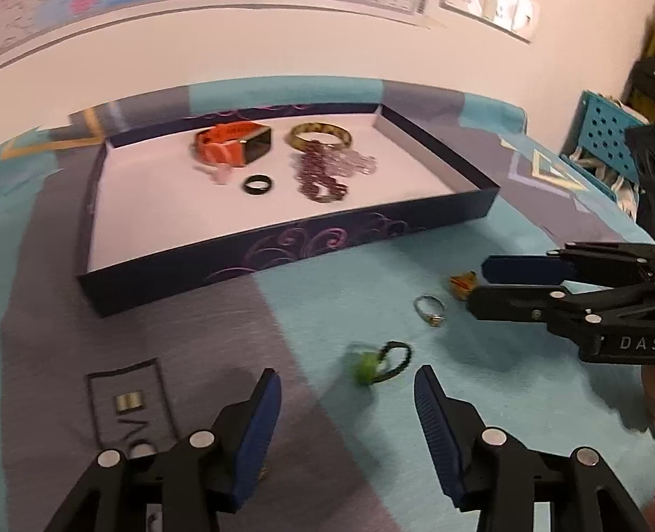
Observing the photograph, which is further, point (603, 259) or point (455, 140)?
point (455, 140)

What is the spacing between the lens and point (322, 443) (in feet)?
0.397

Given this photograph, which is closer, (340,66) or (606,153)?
(340,66)

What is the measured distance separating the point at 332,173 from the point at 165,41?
0.816ft

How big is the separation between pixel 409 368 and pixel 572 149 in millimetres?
961

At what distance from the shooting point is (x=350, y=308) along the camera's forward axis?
6.84 inches

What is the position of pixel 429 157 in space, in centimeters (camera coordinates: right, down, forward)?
(9.9, -10.9, 30.4)

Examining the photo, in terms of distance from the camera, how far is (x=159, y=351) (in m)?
0.140

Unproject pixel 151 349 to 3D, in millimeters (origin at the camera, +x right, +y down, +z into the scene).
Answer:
(-86, 38, 140)

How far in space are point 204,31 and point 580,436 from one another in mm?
474

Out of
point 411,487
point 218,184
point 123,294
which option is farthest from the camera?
point 218,184

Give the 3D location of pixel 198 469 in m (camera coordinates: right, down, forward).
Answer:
(-0.031, 0.046, 0.061)

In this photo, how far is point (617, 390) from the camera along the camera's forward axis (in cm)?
14.5

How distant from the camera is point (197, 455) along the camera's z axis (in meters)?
0.066

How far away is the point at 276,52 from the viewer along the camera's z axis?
0.333m

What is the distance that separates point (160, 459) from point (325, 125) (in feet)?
1.070

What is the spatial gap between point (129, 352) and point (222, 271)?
0.215ft

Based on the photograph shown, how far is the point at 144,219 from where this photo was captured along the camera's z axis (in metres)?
0.202

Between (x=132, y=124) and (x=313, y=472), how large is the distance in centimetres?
36.4

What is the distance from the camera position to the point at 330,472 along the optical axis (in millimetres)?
112

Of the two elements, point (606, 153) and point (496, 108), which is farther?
point (606, 153)

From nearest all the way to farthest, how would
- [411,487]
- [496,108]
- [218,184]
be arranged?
[411,487], [218,184], [496,108]

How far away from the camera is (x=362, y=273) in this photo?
0.193m
